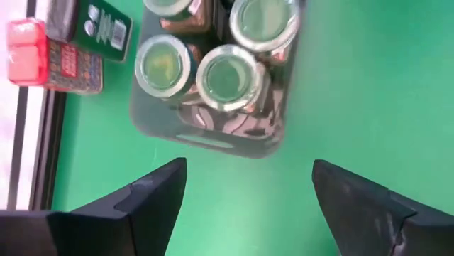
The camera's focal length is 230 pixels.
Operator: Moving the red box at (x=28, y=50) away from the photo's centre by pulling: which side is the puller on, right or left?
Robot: left
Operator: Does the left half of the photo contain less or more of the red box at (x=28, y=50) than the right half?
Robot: more
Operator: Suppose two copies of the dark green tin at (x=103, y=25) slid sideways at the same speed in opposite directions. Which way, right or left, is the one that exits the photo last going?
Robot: right
